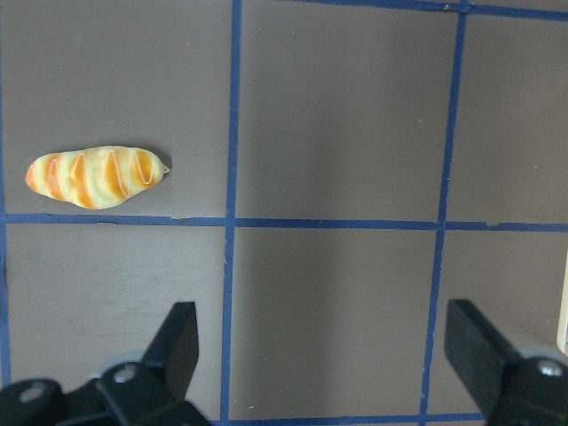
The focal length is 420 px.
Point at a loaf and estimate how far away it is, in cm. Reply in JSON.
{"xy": [96, 177], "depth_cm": 40.1}
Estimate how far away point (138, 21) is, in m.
0.422
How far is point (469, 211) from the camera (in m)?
0.479
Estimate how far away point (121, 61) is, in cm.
42.6
